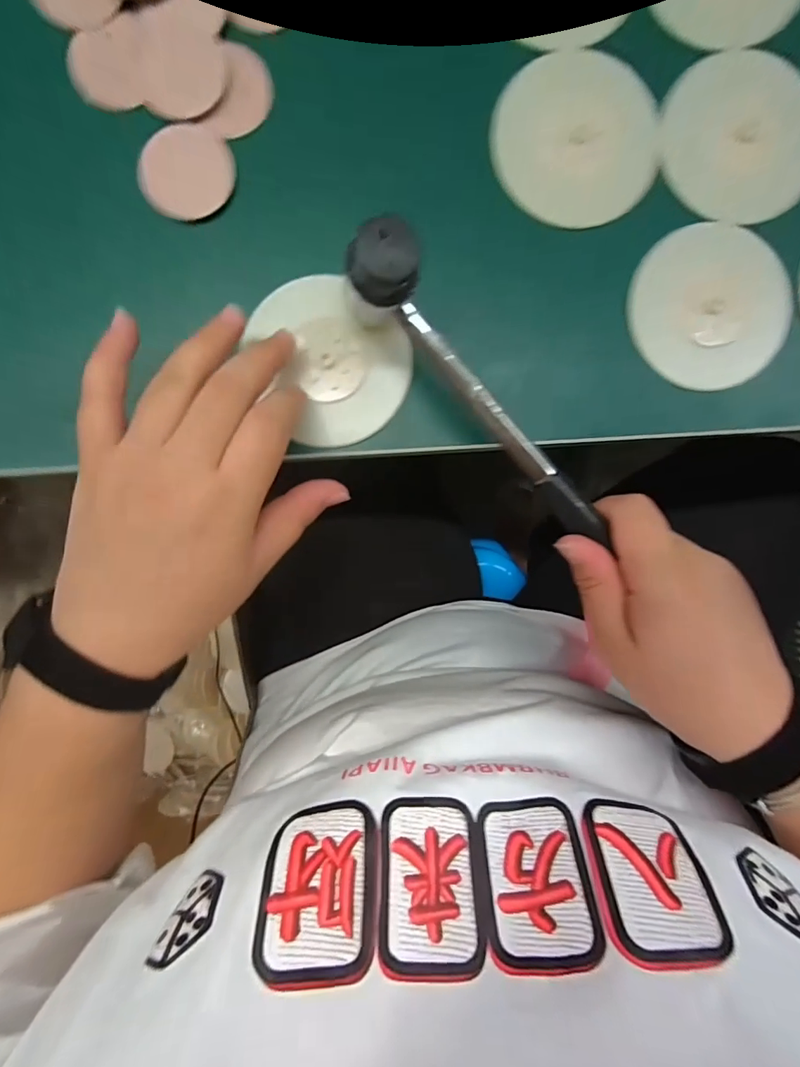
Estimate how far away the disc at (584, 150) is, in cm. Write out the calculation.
Opposite edges: (573, 49), (573, 230)
True size ~ 9.5 cm
Size in the image = 230 - 49 = 181 px
Focal length ~ 470 px
Depth = focal length * true size / size in the image = 470 * 9.5 / 181 = 24.7 cm
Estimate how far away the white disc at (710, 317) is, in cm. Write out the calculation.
Opposite edges: (707, 221), (707, 392)
True size ~ 9.2 cm
Size in the image = 392 - 221 = 171 px
Depth = focal length * true size / size in the image = 470 * 9.2 / 171 = 25.3 cm
